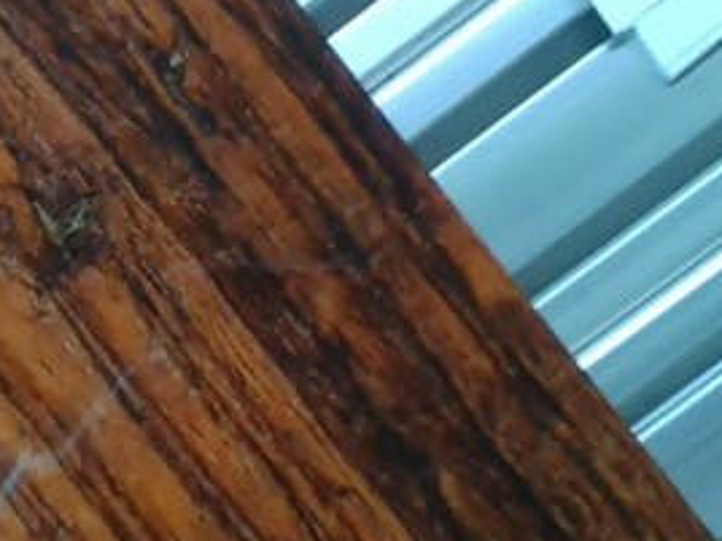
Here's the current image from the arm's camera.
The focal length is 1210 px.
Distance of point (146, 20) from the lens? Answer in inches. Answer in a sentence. Seen from the camera, point (146, 20) lies at a depth of 11 inches.
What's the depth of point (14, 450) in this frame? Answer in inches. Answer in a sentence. The range from the camera to point (14, 450) is 11 inches.
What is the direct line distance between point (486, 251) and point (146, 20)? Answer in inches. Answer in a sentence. The real-world distance between point (486, 251) and point (146, 20) is approximately 4 inches.
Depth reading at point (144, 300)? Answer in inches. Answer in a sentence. The camera sees point (144, 300) at a depth of 11 inches.
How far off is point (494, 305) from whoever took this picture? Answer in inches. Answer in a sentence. The image puts point (494, 305) at a depth of 12 inches.
